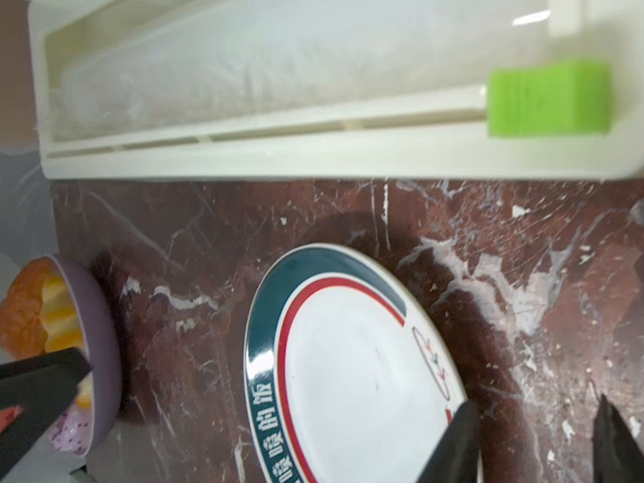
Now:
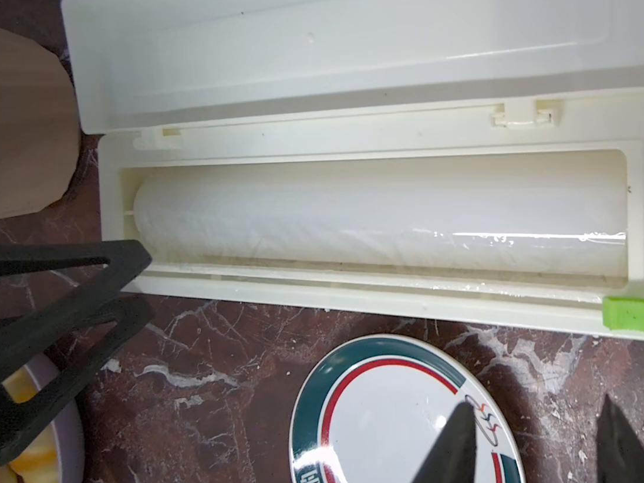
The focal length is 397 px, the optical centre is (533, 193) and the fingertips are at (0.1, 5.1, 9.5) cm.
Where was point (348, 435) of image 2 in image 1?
[304, 372]
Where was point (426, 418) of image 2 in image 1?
[376, 355]
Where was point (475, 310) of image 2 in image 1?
[349, 154]
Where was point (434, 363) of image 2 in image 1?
[377, 284]
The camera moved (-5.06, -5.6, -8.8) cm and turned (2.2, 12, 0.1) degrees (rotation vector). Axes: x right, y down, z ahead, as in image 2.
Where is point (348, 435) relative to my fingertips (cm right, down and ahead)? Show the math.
In image 1: (304, 372)
Lens distortion: small
Without the rotation = (304, 372) rotated by (-2.2, -12, -0.1) degrees = (170, 423)
Shift in x = 170 - 348 = -178 px
Pixels from centre = 170 - 533 = -363 px
Depth = (focal length * move right - pixels from centre * move ahead) / shift = (397 * (-5.06) - (-363) * (-8.8)) / (-178) = (-2008.82 - 3194.4) / (-178) = -5203.22 / (-178) = 29.2 cm
Right of the camera ≈ -13.6 cm
Down from the camera ≈ 16.6 cm
Offset = (right, down, depth) - fingertips = (-13.6, 16.6, 29.2) - (0.1, 5.1, 9.5) = (-13.7, 11.5, 19.7) cm
Would the fingertips close on that exact spot? no
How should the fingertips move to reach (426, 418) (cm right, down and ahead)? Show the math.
In image 1: (376, 355)
Lens distortion: small
Without the rotation = (376, 355) rotated by (-2.2, -12, -0.1) degrees = (266, 394)
Shift in x = 266 - 426 = -160 px
Pixels from centre = 266 - 533 = -267 px
Depth = (focal length * move right - pixels from centre * move ahead) / shift = (397 * (-5.06) - (-267) * (-8.8)) / (-160) = (-2008.82 - 2349.6) / (-160) = -4358.42 / (-160) = 27.2 cm
Right of the camera ≈ -7.3 cm
Down from the camera ≈ 14.4 cm
Offset = (right, down, depth) - fingertips = (-7.3, 14.4, 27.2) - (0.1, 5.1, 9.5) = (-7.4, 9.3, 17.7) cm
Would the fingertips close on that exact spot? no
